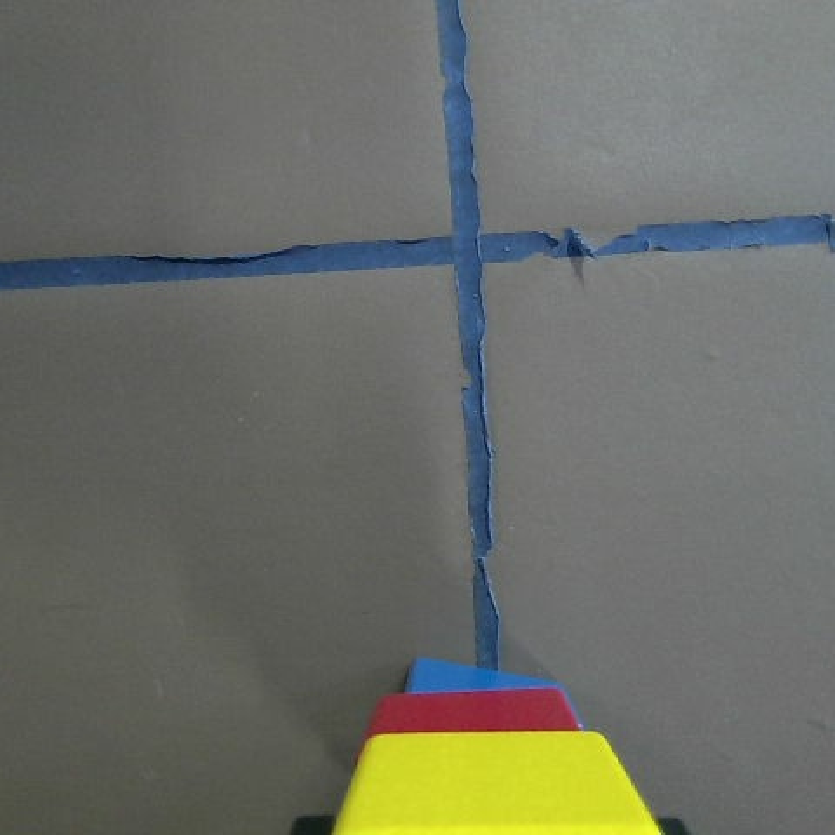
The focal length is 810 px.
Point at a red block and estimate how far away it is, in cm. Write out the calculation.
Pixel: (541, 708)
Edges: (372, 716), (572, 708)
Size in pixels = √((572 − 372)² + (716 − 708)²) = 200 px
Real size ≈ 4.9 cm
Depth = focal length × real size / size in pixels = 810 × 4.9 / 200 = 19.8 cm
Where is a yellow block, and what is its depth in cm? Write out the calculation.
Pixel: (533, 781)
Edges: (352, 782), (632, 782)
Size in pixels = 632 − 352 = 280 px
Real size ≈ 5.0 cm
Depth = focal length × real size / size in pixels = 810 × 5.0 / 280 = 14.5 cm
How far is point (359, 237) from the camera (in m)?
0.277
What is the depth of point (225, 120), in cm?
28.0
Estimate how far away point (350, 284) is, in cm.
27.6
